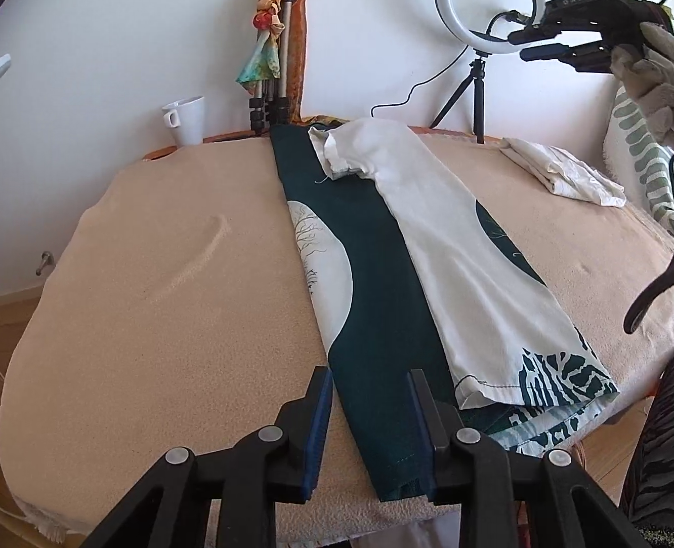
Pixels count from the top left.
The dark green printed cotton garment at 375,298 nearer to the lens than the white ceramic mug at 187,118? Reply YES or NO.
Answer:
YES
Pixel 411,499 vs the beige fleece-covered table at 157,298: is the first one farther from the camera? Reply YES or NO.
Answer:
NO
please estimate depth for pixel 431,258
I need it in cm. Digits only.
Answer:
26.4
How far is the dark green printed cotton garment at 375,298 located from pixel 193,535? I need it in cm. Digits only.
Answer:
20.0
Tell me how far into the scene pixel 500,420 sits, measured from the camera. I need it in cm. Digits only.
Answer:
15.8
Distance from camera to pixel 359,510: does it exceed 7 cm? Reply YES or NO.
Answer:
YES
